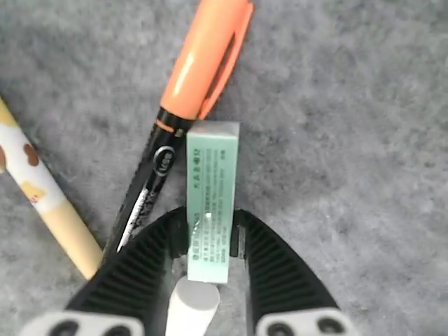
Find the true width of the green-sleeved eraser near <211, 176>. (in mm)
approximately 17 millimetres
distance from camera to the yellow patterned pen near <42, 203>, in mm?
approximately 121 millimetres
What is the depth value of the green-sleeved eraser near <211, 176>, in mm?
approximately 109 millimetres
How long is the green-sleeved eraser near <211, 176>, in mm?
approximately 61 millimetres
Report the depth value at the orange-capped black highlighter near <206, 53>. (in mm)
approximately 96 millimetres
